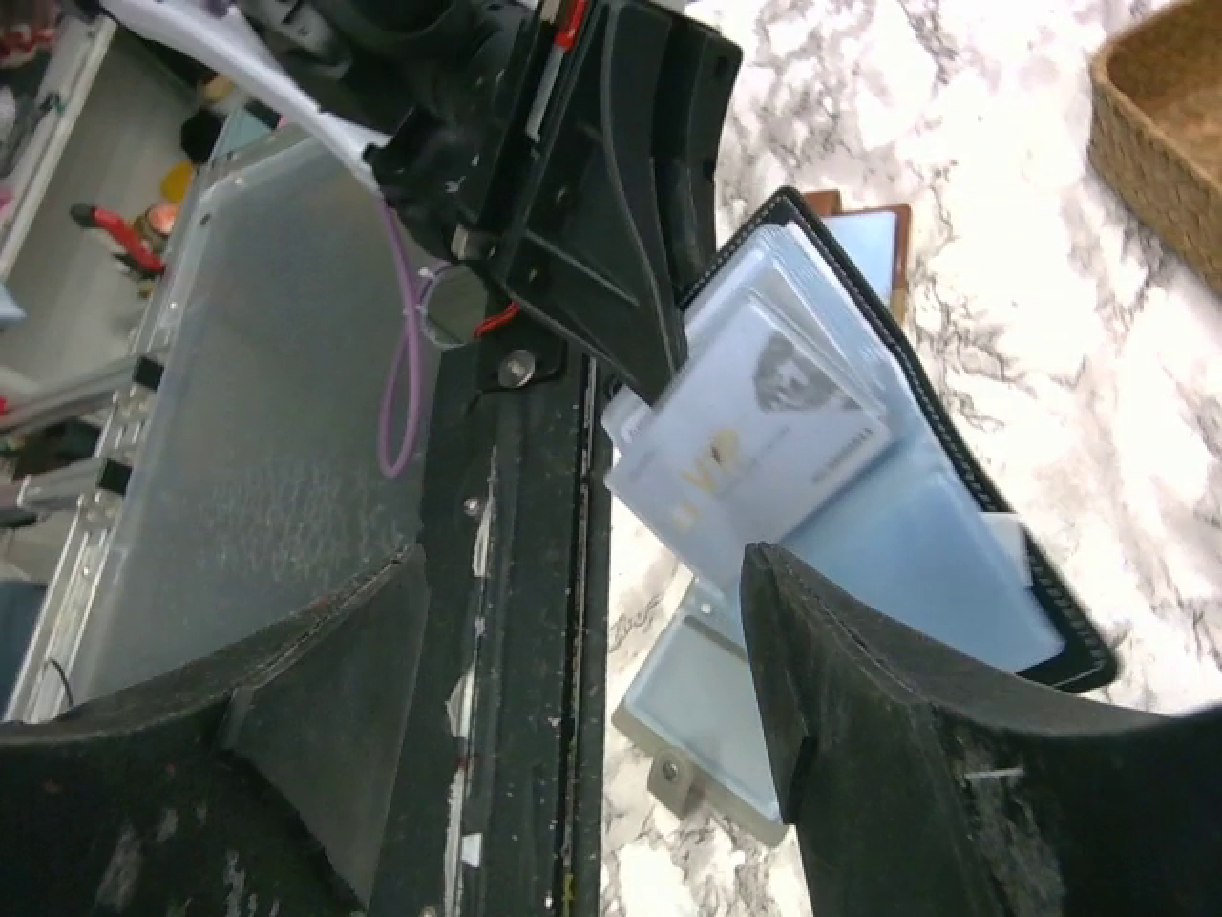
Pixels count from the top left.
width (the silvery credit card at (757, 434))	5.6 cm
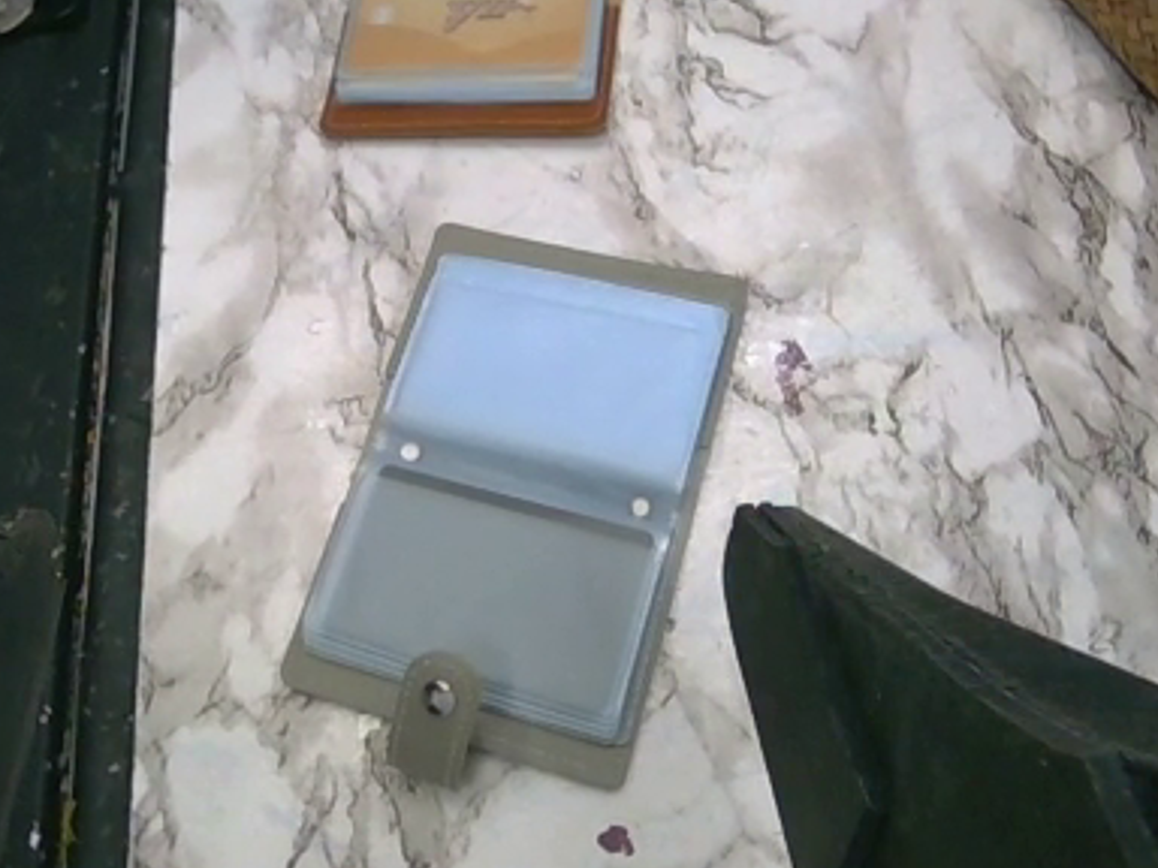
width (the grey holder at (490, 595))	9.9 cm
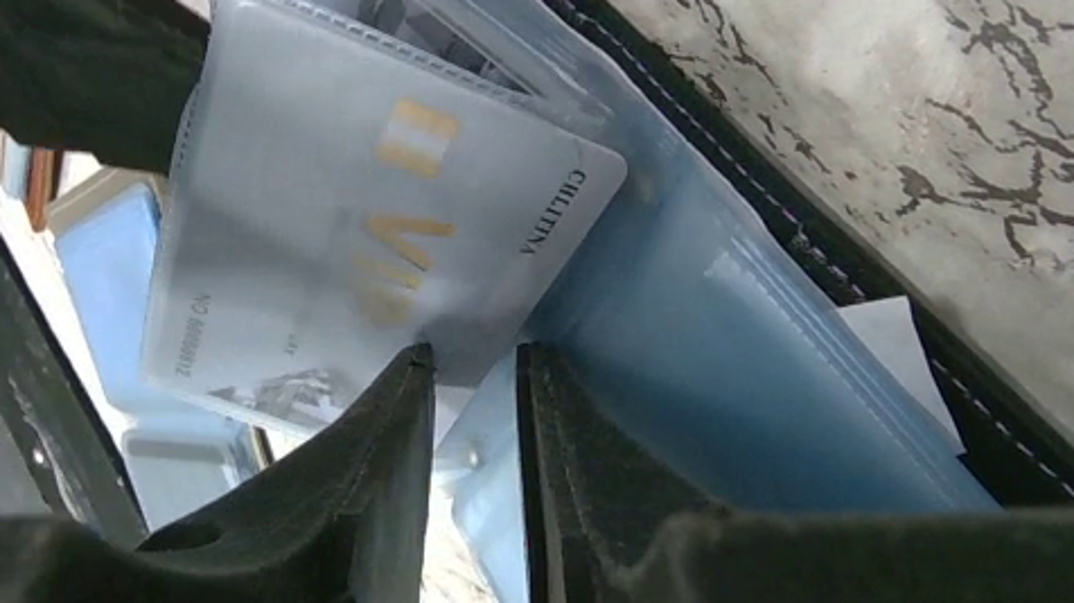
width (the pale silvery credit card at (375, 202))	5.7 cm
